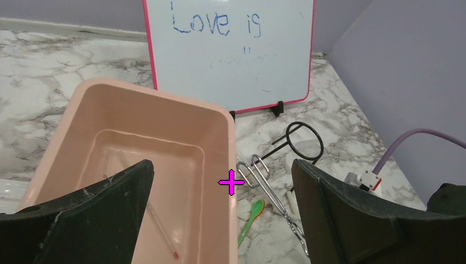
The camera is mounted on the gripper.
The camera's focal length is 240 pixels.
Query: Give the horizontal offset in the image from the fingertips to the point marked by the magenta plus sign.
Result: right 0.1 inches
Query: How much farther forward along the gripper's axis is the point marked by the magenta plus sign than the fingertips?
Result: 2.8 inches
